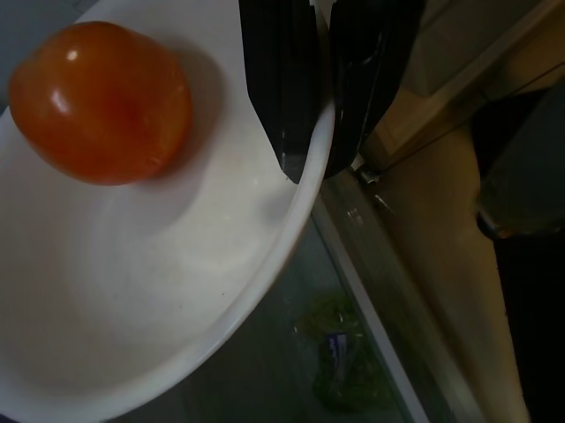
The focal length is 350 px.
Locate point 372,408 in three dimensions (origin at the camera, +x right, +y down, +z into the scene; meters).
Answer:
(0.126, 0.264, 0.482)

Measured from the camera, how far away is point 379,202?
0.706m

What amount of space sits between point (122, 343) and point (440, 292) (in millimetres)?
593

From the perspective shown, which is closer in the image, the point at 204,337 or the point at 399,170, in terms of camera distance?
the point at 204,337

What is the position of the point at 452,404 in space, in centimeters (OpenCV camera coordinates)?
(22.9, 24.9, 46.4)

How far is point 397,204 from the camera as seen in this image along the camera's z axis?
685 millimetres

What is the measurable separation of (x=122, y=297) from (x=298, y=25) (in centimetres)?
12.4

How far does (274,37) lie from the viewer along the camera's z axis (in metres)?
0.063

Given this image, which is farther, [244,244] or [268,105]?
[244,244]

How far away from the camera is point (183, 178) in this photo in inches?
5.92

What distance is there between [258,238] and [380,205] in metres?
0.616

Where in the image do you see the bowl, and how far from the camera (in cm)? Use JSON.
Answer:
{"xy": [158, 292], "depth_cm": 13.8}

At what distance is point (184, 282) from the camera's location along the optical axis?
135 millimetres

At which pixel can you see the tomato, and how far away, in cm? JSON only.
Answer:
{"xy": [98, 101], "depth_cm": 11.1}

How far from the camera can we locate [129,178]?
0.444 feet

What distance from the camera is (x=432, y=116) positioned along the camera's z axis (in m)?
0.616

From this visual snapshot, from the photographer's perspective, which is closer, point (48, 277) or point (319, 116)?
point (319, 116)

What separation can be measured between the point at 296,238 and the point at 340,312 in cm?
47.8

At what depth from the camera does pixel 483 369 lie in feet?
1.796
